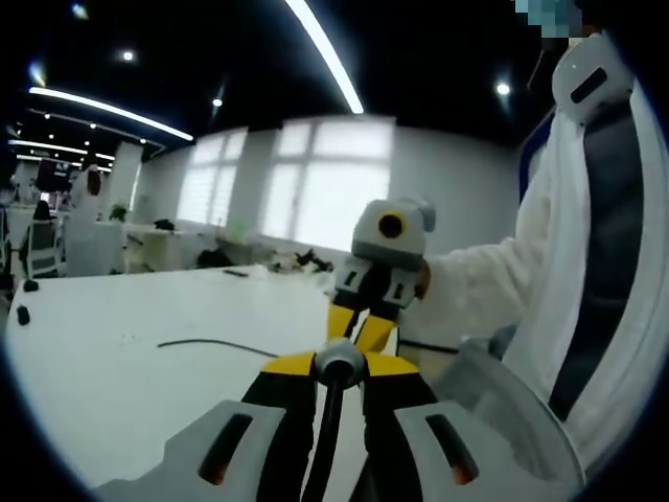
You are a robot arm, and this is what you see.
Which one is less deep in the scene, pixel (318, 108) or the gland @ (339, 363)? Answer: the gland @ (339, 363)
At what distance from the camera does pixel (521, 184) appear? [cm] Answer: 183.5 centimetres
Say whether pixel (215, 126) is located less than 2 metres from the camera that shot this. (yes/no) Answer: no
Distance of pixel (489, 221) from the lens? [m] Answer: 2.033 metres
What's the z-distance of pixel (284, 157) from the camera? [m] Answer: 2.761 metres
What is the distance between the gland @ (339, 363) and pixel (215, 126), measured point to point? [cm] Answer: 447.8 centimetres
